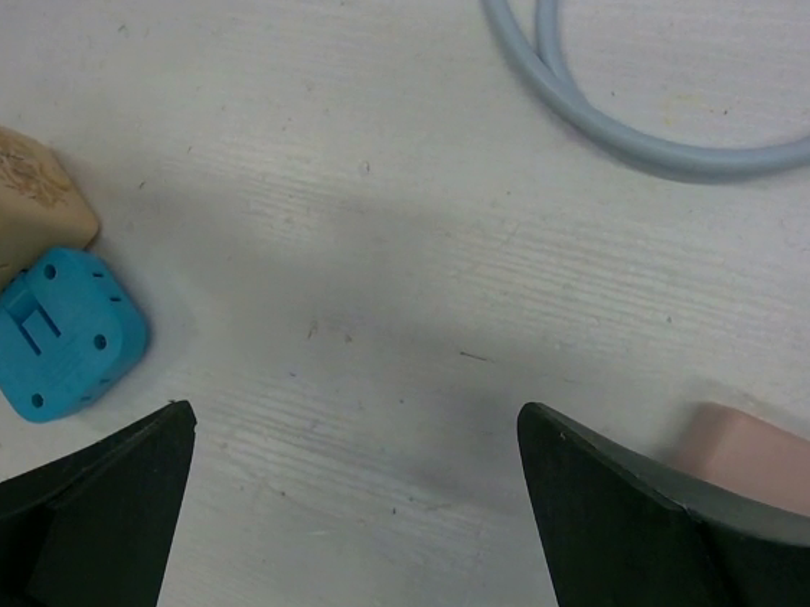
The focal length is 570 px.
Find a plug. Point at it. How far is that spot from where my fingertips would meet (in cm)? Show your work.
Where the fingertips would meet: pixel (355, 417), depth: about 14.9 cm
Plug: pixel (65, 332), depth: about 22.6 cm
Forward = object depth - fingertip depth = 22.6 - 14.9 = 7.7 cm
Right of the fingertips: about -11.7 cm
Down from the fingertips: about -2.5 cm
Distance = sqrt(forward^2 + right^2 + down^2) = sqrt(7.7^2 + (-11.7)^2 + (-2.5)^2) = 14.2 cm
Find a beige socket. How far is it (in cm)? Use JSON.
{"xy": [7, 202], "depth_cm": 20.6}
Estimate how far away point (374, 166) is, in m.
0.217
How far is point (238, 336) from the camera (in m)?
0.234
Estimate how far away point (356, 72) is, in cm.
21.8
